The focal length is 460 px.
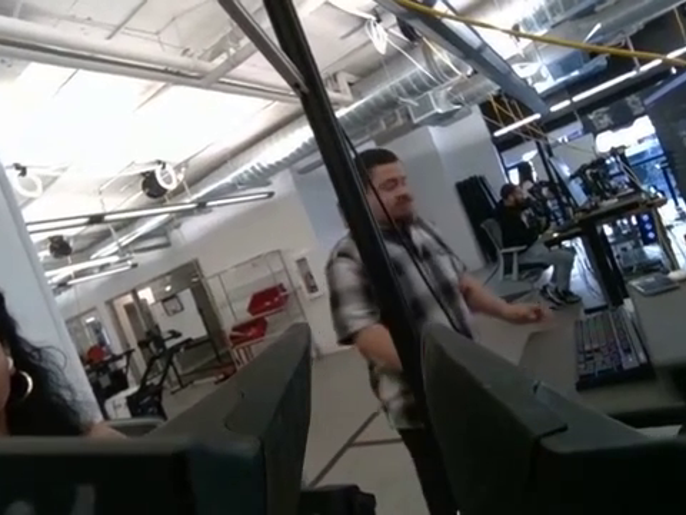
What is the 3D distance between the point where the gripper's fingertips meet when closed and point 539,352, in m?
1.40

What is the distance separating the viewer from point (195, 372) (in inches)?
219.87

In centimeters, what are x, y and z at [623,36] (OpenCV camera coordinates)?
(307.4, -241.8, 513.1)

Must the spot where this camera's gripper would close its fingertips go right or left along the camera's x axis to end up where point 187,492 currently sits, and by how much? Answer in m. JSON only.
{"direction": "left", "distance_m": 0.018}

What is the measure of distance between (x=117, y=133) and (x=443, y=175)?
3.61m

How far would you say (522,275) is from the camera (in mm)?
4803

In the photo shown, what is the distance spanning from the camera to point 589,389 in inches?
40.92

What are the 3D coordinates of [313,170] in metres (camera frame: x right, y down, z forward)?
(-0.379, -1.101, 5.897)

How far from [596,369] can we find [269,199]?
5.12 metres

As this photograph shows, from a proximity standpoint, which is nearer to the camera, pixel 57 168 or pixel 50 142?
pixel 50 142

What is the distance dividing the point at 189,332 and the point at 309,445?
8.548ft

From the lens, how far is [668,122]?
1171mm

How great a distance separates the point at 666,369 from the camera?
34.83 inches

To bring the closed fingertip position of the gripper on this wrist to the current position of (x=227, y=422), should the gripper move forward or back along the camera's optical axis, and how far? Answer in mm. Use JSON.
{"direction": "back", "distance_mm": 50}

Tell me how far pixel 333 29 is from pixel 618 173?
2.53 metres

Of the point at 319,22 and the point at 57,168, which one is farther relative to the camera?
the point at 57,168

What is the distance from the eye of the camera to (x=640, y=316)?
1.14 metres

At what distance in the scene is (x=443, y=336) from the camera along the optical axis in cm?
9.6

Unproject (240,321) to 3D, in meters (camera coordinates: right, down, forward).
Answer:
(-1.288, 0.800, 5.757)

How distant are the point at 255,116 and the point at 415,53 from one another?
1756 mm

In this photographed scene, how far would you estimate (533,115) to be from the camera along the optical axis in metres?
5.34

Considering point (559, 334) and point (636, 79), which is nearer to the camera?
point (559, 334)

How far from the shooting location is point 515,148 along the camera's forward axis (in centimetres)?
539.8

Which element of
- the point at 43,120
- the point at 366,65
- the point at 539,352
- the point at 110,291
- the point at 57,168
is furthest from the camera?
the point at 110,291

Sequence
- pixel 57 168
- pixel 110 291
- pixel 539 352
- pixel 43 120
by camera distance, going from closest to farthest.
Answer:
pixel 539 352
pixel 43 120
pixel 57 168
pixel 110 291

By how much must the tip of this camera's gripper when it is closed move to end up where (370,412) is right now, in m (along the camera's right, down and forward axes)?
(0.224, 1.282, 3.759)

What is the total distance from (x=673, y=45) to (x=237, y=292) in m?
5.57
